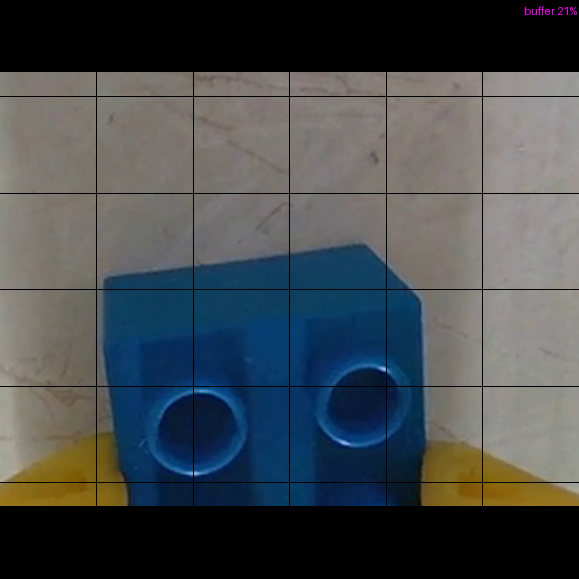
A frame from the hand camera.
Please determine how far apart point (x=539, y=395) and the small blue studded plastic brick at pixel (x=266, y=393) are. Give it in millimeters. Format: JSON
{"value_mm": 47}
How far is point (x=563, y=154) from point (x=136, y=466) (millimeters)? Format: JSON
{"value_mm": 63}
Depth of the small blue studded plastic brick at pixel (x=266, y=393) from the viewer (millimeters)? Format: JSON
{"value_mm": 83}
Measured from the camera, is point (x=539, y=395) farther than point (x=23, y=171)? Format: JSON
{"value": true}
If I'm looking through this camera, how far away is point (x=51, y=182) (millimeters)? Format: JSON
{"value_mm": 91}
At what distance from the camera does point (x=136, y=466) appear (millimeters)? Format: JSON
{"value_mm": 84}
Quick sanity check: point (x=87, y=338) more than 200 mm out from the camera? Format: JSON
{"value": false}
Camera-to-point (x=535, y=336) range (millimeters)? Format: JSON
{"value_mm": 110}
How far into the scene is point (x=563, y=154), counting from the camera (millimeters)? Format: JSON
{"value_mm": 103}
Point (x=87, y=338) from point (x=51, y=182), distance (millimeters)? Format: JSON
{"value_mm": 19}
